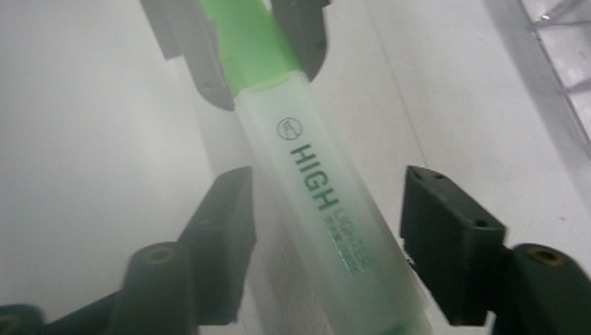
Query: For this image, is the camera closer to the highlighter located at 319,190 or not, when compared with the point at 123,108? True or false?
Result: true
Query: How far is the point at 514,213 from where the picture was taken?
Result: It's about 6.3 in away.
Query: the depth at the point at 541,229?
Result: 6.4 in or so.
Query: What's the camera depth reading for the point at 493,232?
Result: I'd say 2.6 in.
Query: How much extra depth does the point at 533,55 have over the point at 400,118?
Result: Approximately 1.3 in.
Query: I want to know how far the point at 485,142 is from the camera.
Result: Around 6.7 in.
